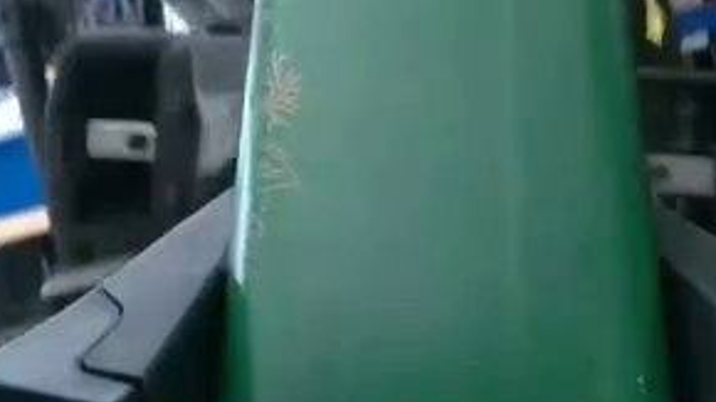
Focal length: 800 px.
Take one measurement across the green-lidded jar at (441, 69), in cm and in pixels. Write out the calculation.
True span: about 4.2 cm
Edge pixels: (253, 60), (633, 79)
Span in the image = sqrt((633 - 253)^2 + (79 - 60)^2) = 380 px
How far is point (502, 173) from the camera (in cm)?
8.3
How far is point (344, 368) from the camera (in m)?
0.077
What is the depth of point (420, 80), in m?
0.087
